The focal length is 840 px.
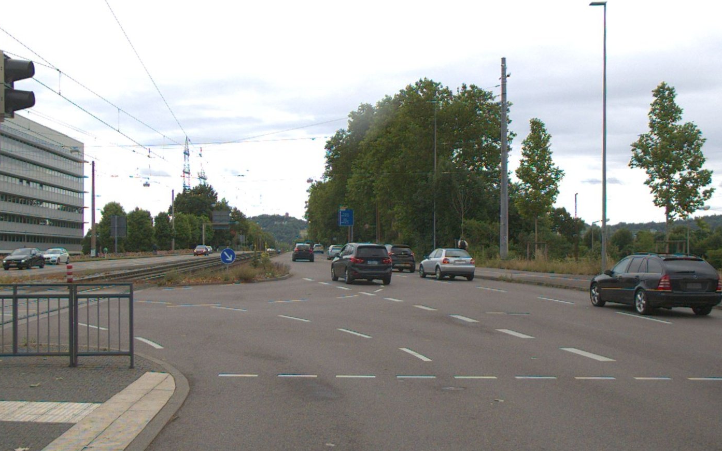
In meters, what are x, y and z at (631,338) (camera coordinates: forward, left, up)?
(15.11, -4.82, -1.92)

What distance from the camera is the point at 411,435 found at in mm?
7169

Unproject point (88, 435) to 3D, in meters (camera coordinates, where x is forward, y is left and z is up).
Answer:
(6.69, 2.21, -1.63)

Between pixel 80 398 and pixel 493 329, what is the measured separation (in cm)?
964

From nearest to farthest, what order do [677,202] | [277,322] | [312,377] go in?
1. [312,377]
2. [277,322]
3. [677,202]

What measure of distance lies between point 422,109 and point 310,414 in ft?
203

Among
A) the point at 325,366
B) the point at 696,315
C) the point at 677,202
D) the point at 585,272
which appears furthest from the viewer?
the point at 585,272

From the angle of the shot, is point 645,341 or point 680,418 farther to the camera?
point 645,341

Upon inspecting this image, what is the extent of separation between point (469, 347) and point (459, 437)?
247 inches

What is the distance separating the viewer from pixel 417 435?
7142mm

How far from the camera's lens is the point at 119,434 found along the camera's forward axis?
21.9ft

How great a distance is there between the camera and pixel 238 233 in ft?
108

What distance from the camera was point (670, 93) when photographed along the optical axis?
3651 centimetres

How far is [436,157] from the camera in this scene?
67.0 metres

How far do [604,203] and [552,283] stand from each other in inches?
269

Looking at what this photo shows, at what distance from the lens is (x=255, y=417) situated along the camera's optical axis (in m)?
7.72

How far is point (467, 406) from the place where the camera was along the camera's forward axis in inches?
329

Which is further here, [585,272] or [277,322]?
[585,272]

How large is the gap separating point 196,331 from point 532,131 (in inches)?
1431

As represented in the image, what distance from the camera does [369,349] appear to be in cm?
1290

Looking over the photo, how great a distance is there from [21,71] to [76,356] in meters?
3.99

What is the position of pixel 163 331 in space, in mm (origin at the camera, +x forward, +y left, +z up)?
(15178, 3628, -1849)

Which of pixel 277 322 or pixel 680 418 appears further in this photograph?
pixel 277 322
